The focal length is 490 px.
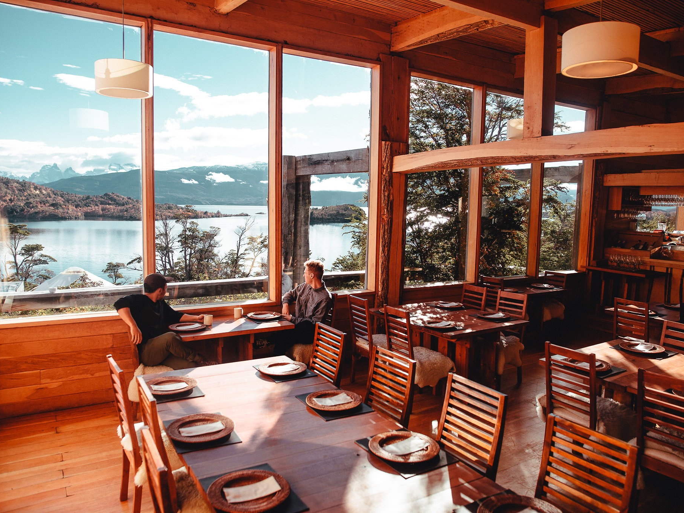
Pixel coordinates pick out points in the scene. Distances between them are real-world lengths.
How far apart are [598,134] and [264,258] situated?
11.2 ft

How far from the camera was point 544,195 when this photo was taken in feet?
24.5

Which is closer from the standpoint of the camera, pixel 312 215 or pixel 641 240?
pixel 312 215

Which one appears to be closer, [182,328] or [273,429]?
[273,429]

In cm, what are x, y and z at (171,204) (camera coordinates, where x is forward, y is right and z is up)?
(490, -171, 52)

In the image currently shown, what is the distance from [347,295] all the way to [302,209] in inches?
44.6

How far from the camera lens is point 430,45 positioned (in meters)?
6.16

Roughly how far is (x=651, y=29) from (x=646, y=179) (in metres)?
2.42

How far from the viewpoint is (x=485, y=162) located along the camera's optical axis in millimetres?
4737

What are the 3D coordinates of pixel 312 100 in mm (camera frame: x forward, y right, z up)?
(5605, -334, 1796)

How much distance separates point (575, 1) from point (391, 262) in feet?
10.8

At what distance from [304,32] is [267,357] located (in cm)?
352

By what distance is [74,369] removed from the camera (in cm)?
435

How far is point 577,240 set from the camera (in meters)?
8.05

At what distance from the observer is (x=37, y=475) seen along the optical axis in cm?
326

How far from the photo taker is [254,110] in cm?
524

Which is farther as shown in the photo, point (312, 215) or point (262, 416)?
point (312, 215)

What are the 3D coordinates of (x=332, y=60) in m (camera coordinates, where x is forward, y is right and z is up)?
(5.65, -0.11, 2.28)

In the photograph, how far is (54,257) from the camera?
175 inches

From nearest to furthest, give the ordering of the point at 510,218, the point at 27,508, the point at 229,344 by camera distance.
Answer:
the point at 27,508
the point at 229,344
the point at 510,218

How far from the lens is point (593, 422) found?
3071 millimetres

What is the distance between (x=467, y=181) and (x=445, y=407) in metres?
4.86

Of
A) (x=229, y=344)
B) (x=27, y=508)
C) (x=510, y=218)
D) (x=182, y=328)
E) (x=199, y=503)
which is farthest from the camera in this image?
(x=510, y=218)
